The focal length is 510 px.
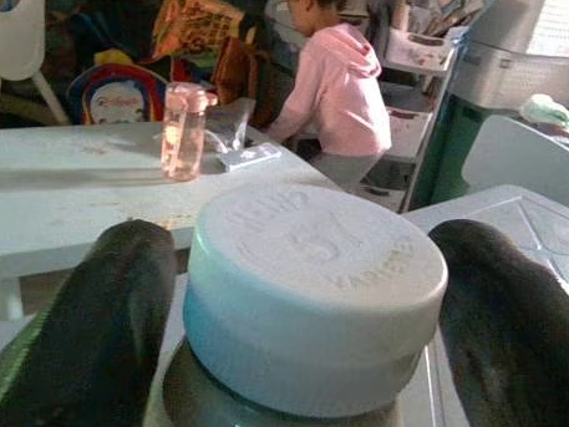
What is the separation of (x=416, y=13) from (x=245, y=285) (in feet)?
4.665

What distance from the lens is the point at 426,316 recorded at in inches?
2.74

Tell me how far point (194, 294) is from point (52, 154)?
100.8cm

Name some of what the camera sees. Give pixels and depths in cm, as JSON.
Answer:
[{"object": "pink hoodie", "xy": [335, 86], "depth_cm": 125.1}, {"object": "white screw cap", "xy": [314, 284], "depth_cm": 6.6}]

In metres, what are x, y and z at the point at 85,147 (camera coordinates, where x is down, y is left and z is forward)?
(-0.135, 0.408, 1.022)

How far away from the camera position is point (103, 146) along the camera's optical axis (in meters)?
1.041

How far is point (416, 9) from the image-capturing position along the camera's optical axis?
133.2cm

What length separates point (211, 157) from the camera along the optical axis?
1.037 metres

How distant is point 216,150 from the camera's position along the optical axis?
1042mm

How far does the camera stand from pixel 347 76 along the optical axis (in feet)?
4.064

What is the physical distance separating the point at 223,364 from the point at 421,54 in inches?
56.21

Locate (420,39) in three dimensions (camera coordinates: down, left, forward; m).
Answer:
(-0.462, -0.359, 1.351)

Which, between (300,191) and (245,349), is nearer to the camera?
(245,349)

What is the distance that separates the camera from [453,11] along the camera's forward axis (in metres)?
1.331

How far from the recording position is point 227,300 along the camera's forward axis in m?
0.067

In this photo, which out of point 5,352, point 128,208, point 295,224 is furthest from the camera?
point 128,208

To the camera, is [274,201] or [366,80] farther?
[366,80]
